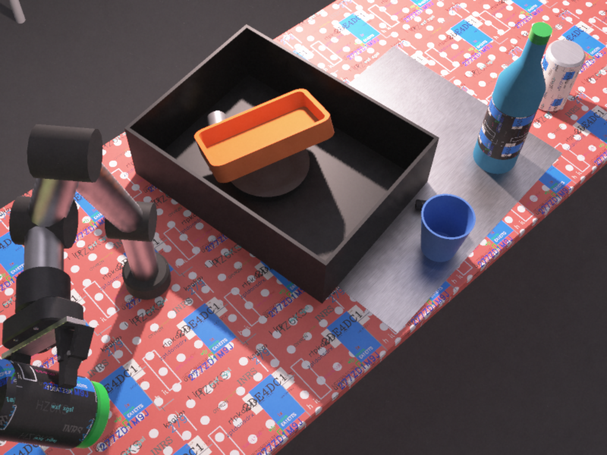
- proximity winner the jar at (49, 408) vs the can at (561, 73): The jar.
- proximity winner the surface at (353, 36) vs the tray at (262, 132): The tray at (262, 132).
- proximity winner the bottle at (513, 105) vs the surface at (122, 128): The bottle at (513, 105).
- proximity winner the surface at (73, 315) vs the surface at (133, 283): The surface at (73, 315).
- proximity winner the surface at (244, 132) vs the surface at (573, 401): The surface at (244, 132).
- the surface at (385, 167) depth: 4.6 feet.
- true distance the surface at (73, 315) to the can at (561, 73): 3.1 feet.
